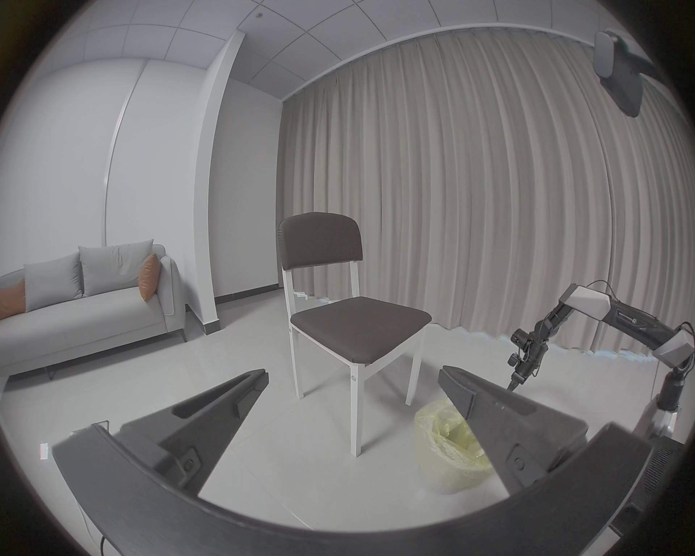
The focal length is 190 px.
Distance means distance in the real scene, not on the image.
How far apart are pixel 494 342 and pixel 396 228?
1.218 metres

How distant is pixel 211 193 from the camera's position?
5.576ft

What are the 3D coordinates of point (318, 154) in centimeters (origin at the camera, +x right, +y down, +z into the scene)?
(-33.3, -142.5, 187.4)

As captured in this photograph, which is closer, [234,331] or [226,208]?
[234,331]

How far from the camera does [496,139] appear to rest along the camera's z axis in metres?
0.960

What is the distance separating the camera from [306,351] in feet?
3.783

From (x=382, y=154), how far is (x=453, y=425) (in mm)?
1947

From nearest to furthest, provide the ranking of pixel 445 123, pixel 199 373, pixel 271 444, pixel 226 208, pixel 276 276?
pixel 271 444 → pixel 199 373 → pixel 445 123 → pixel 226 208 → pixel 276 276

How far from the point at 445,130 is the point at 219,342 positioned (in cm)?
240.2

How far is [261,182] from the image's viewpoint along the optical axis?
2.167 meters

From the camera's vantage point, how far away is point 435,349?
1.144m

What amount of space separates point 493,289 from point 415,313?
1.007 metres

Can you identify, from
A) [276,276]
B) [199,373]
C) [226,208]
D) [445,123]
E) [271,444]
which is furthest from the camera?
[276,276]

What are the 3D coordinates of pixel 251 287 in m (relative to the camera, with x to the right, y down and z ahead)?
(-1.252, 0.098, 2.280)

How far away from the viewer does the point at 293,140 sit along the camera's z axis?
210.0cm

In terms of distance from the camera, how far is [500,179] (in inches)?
40.48

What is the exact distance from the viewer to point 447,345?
46.65 inches

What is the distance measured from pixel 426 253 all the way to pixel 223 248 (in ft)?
7.032

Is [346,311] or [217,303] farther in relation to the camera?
[217,303]

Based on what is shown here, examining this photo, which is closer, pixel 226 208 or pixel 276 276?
pixel 226 208

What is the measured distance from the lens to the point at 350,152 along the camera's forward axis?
5.440 ft

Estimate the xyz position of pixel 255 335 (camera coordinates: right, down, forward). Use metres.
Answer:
(-0.715, 0.428, 1.322)

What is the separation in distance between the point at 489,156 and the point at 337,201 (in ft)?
4.701
